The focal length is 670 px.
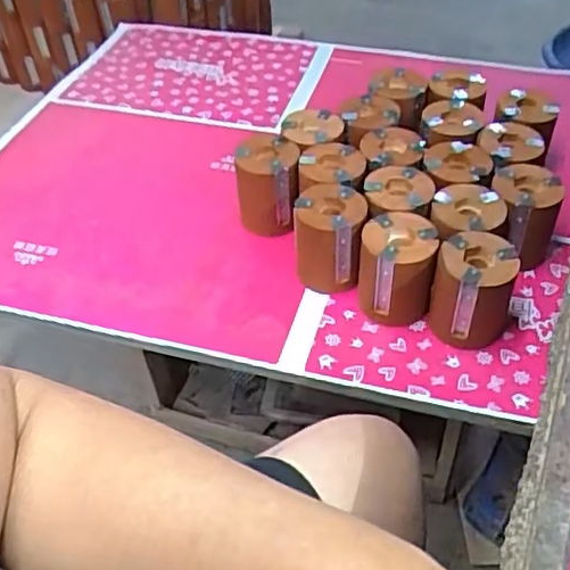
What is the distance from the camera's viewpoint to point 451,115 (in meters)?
0.869

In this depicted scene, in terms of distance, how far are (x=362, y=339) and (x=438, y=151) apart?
25.6 cm

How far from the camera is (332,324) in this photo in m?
0.736

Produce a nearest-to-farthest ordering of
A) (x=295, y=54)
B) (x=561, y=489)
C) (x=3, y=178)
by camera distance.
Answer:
(x=561, y=489) → (x=3, y=178) → (x=295, y=54)

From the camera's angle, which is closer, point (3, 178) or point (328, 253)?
point (328, 253)

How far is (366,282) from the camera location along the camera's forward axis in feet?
2.317

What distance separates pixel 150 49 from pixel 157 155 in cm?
30.1

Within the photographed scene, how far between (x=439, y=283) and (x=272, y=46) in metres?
0.700

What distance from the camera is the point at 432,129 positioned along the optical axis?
0.838 metres

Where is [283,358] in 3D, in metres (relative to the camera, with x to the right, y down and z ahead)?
(-0.001, 0.076, 0.691)

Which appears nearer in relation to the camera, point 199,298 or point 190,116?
point 199,298

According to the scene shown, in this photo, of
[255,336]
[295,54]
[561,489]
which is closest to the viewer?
[561,489]

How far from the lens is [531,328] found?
731 mm

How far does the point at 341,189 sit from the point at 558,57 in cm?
104.3

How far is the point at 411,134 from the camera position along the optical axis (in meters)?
0.826

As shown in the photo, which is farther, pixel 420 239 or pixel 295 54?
pixel 295 54

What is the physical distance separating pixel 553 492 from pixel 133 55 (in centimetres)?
106.4

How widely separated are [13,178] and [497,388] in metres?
0.714

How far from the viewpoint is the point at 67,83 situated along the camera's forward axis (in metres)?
1.111

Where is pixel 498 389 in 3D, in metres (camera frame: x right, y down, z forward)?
(0.216, 0.106, 0.668)

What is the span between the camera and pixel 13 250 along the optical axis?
2.760ft

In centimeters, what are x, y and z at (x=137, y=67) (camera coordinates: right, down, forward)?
(-25.2, -37.1, 114.6)

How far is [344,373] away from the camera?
687mm
